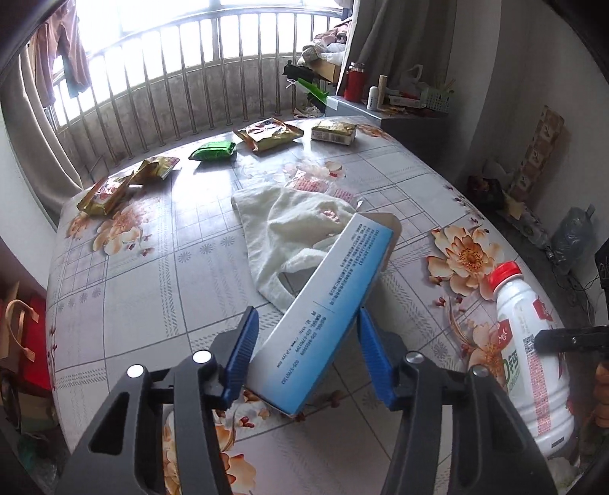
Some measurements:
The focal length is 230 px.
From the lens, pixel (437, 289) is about twenty-one centimetres away.
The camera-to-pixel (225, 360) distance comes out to eight centimetres.
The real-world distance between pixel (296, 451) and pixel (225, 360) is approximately eleven centimetres.
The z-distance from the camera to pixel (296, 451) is twelve centimetres.
